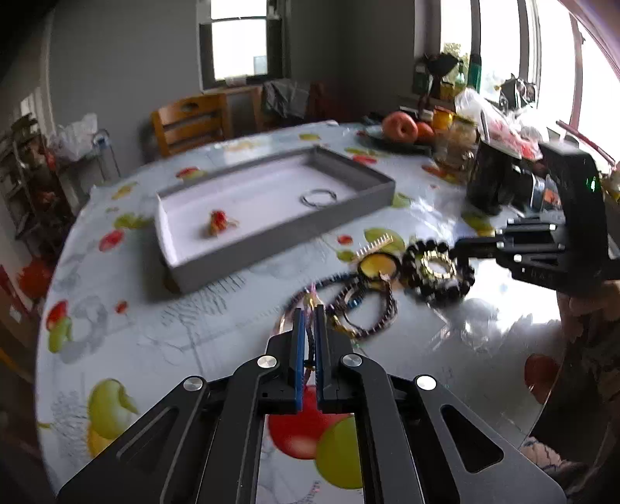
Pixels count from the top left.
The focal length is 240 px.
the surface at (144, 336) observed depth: 16.9cm
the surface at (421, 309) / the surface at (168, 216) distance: 34.6cm
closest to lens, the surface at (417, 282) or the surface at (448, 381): the surface at (448, 381)
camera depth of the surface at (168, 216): 30.6cm
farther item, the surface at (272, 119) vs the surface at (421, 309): the surface at (272, 119)
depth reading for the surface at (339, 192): 34.8cm
